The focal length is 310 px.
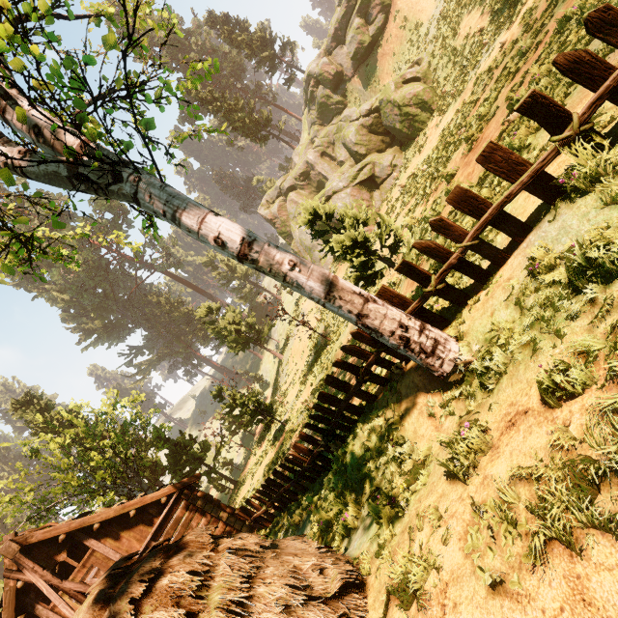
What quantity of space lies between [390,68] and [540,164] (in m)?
29.1

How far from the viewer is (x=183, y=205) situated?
15.1 feet

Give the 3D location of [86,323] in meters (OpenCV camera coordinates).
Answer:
(-47.86, 3.22, 66.44)

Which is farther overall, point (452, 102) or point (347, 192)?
point (347, 192)

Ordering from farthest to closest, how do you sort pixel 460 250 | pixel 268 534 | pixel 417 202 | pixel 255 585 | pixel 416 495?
pixel 417 202
pixel 268 534
pixel 460 250
pixel 416 495
pixel 255 585

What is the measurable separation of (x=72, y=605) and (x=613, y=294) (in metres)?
17.5

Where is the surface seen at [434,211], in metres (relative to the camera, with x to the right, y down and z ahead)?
(4.45, -3.45, 10.99)

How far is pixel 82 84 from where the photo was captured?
3.98 meters

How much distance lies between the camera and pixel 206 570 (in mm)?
3543

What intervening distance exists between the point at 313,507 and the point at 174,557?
533 centimetres

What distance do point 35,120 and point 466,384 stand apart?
7.43 meters

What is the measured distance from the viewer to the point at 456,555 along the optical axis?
9.30 feet

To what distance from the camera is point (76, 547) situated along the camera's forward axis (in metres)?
16.8

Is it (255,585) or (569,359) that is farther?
(255,585)

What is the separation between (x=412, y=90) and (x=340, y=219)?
17483 millimetres

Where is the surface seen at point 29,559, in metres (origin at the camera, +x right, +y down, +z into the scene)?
(-3.24, 2.90, 3.58)

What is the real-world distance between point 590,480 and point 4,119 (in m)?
8.27

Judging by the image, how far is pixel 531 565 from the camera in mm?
2215

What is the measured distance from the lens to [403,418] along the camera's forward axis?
18.7 ft

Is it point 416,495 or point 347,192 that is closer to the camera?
point 416,495

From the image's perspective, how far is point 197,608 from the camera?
3.15 meters

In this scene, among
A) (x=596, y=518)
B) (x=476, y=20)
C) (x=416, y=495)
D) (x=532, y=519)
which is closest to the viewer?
(x=596, y=518)

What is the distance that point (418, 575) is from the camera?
3027 mm
